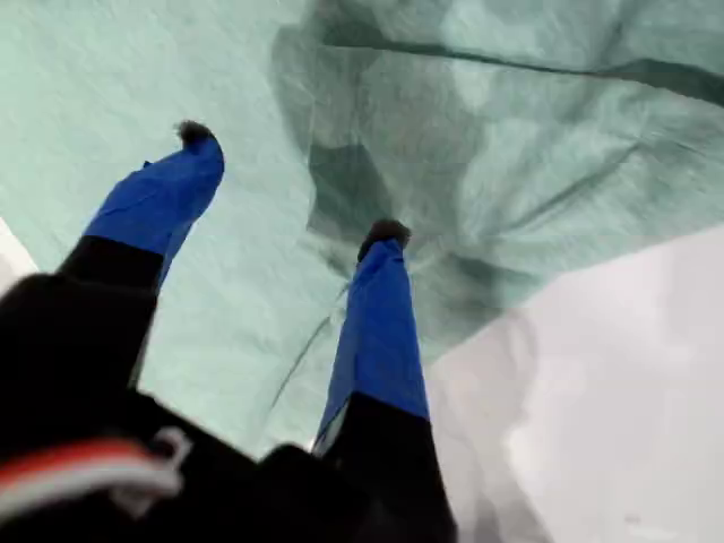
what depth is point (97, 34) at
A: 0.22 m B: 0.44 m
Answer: A: 0.22 m
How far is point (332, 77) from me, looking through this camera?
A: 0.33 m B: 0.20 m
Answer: B: 0.20 m
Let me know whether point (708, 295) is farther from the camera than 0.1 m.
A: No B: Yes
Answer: B: Yes
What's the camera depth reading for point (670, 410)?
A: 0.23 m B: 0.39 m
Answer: A: 0.23 m
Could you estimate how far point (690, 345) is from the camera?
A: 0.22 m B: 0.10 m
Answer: A: 0.22 m
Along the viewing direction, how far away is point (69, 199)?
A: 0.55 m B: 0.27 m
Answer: B: 0.27 m
